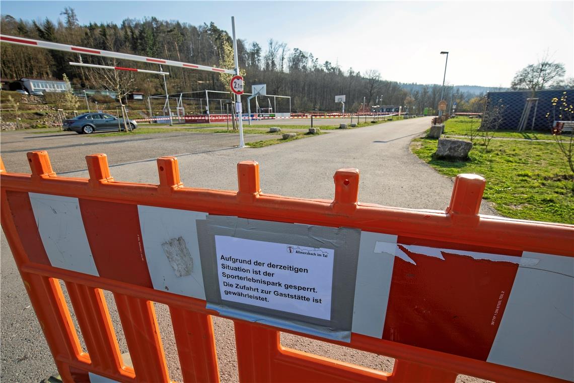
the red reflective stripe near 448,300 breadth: 277 mm.
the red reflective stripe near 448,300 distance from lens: 689 mm.
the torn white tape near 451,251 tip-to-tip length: 357 mm.
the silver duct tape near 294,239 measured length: 391 mm.
